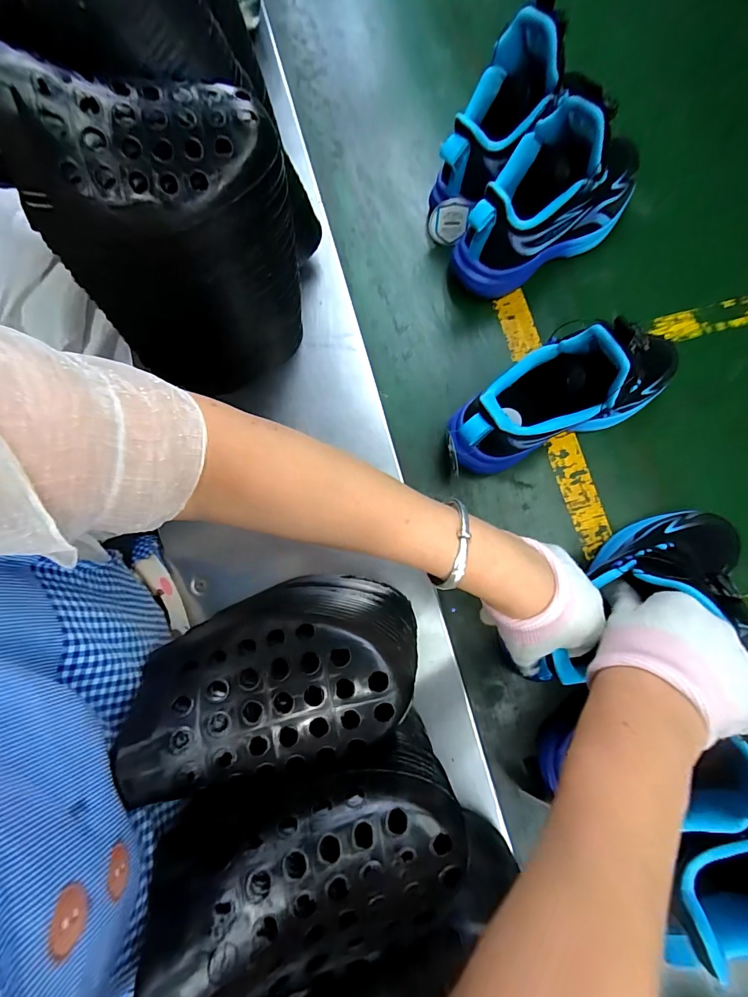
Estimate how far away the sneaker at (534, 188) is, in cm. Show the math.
Edge pixels: (615, 106), (477, 296)
Real span parallel to the image plane ~ 22.8 cm
Span in pixels = sqrt((615 - 477)**2 + (296 - 106)**2) = 235 px
Focal length ~ 410 px
Distance = focal length * real span / span in pixels = 410 * 22.8 / 235 = 39.8 cm
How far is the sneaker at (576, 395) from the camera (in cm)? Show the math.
Edge pixels: (447, 439), (675, 347)
Real span parallel to the image plane ~ 21.8 cm
Span in pixels = sqrt((675 - 447)**2 + (439 - 347)**2) = 246 px
Distance = focal length * real span / span in pixels = 410 * 21.8 / 246 = 36.3 cm
